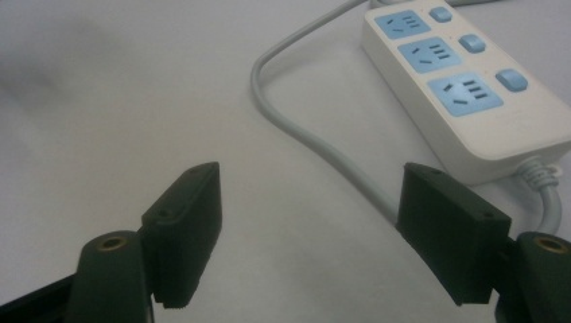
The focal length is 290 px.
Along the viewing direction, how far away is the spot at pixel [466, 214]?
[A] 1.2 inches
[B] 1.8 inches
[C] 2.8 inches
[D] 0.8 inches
[C] 2.8 inches
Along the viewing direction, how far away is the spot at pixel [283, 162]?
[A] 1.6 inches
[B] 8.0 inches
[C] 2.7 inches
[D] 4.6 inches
[B] 8.0 inches
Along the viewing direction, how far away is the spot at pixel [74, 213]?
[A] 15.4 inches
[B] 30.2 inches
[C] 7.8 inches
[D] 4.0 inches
[C] 7.8 inches
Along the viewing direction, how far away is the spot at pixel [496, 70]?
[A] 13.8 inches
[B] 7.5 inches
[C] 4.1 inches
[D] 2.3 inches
[B] 7.5 inches
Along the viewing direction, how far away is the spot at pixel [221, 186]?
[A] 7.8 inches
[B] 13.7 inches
[A] 7.8 inches
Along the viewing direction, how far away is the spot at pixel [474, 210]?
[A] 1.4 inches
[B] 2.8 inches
[B] 2.8 inches
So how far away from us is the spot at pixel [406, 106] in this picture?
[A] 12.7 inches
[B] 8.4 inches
[B] 8.4 inches
